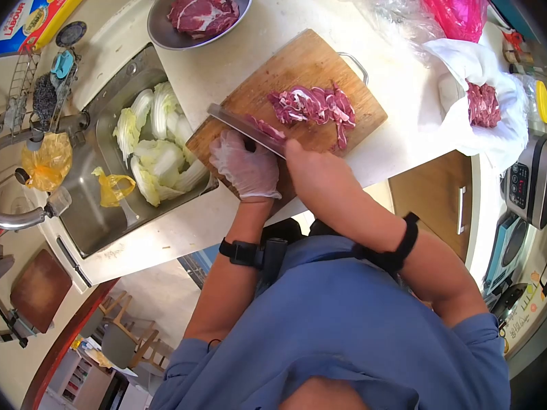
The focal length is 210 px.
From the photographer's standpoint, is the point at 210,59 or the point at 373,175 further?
the point at 373,175

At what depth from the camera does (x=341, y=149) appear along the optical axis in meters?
0.353

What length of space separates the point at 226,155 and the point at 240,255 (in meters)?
0.153

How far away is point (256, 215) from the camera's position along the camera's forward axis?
323 mm

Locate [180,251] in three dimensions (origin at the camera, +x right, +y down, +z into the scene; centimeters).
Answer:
(-22.9, 11.4, 47.7)

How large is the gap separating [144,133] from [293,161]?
0.425 meters

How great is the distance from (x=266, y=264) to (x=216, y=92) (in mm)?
319

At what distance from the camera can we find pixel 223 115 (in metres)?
0.317

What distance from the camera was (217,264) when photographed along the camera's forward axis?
12.36 inches

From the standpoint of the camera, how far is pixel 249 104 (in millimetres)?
333

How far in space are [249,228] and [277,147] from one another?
0.135 m

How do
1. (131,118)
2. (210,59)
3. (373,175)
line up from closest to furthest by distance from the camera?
(210,59) → (373,175) → (131,118)

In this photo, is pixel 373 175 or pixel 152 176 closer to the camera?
pixel 373 175

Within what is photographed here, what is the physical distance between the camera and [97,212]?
2.172 ft

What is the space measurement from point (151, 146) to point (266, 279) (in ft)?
1.404

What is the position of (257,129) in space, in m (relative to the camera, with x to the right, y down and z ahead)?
(-0.025, -0.120, 0.323)

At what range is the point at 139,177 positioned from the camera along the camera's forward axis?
0.486m

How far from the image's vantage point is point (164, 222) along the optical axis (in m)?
0.443

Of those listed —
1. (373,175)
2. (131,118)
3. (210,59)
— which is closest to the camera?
(210,59)

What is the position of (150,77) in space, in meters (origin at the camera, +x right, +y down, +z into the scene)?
(-0.301, -0.322, 0.388)

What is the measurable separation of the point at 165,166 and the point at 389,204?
1.360 meters

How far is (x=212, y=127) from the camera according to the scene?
350 millimetres
